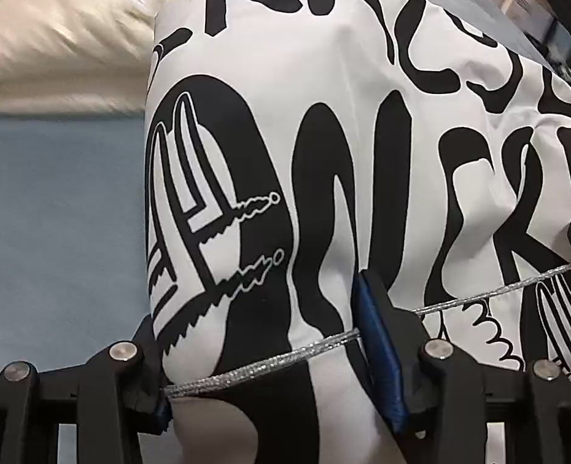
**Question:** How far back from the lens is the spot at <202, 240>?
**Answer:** Approximately 10.7 centimeters.

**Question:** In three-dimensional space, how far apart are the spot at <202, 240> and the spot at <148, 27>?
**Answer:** Approximately 32.7 centimeters.

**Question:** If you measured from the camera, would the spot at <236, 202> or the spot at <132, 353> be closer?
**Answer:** The spot at <132, 353>.

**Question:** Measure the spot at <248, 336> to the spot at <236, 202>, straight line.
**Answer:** Approximately 3.8 centimeters.

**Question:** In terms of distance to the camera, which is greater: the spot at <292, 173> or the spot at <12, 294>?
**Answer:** The spot at <12, 294>.

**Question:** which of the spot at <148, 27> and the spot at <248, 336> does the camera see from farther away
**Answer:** The spot at <148, 27>.

